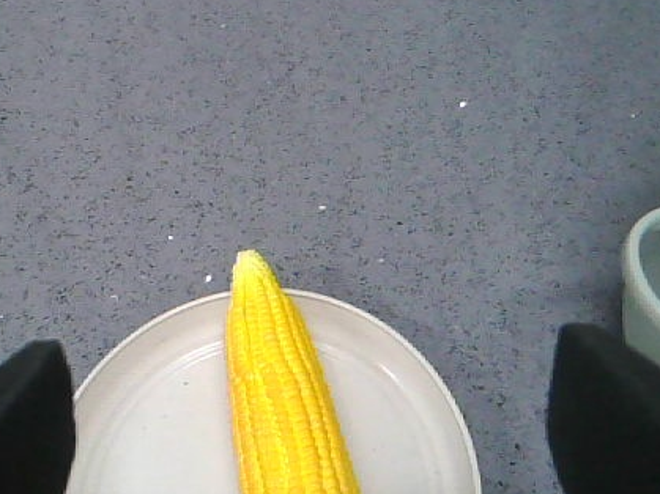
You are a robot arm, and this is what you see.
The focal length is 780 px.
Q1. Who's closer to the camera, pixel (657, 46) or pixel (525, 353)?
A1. Pixel (525, 353).

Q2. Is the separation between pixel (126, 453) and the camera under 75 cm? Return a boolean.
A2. True

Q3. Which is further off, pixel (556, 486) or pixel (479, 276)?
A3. Pixel (479, 276).

